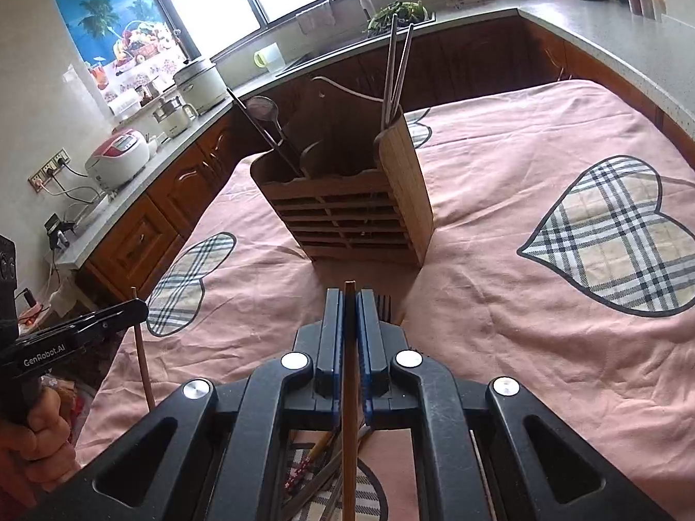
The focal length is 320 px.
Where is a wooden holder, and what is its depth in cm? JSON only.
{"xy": [369, 213], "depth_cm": 28.0}
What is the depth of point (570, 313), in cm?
19.4
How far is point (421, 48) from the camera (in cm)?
113.7
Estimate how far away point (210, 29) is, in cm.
197.2
